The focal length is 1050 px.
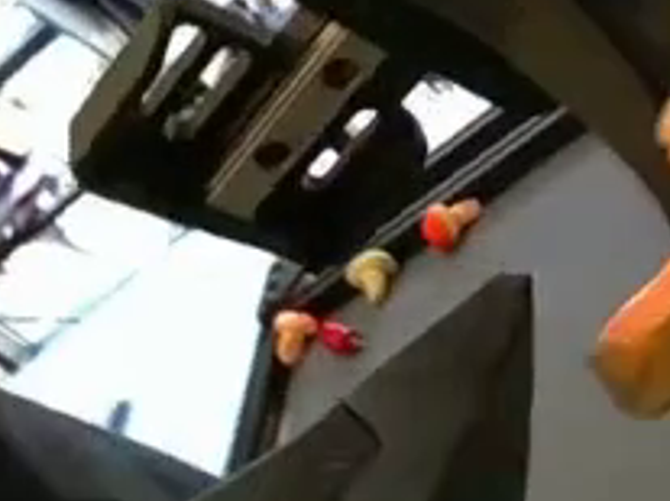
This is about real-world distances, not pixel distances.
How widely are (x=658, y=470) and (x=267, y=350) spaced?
0.386m

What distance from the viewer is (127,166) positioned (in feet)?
0.616

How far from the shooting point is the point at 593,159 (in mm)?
614

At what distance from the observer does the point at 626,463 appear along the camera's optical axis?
0.433 metres

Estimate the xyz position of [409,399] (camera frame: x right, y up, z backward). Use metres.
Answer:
(0.006, -0.010, -0.076)

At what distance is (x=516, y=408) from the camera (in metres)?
0.086

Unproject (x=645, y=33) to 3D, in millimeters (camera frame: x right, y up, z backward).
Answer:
(39, 27, -126)

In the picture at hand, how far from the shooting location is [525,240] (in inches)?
24.18

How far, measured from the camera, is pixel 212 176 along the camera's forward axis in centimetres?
19.5

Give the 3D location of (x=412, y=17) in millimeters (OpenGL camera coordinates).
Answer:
(12, 34, -154)

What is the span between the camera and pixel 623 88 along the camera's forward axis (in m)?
0.127

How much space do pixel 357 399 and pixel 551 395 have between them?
439mm

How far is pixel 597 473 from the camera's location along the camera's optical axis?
0.443m

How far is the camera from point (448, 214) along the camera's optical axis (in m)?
0.683
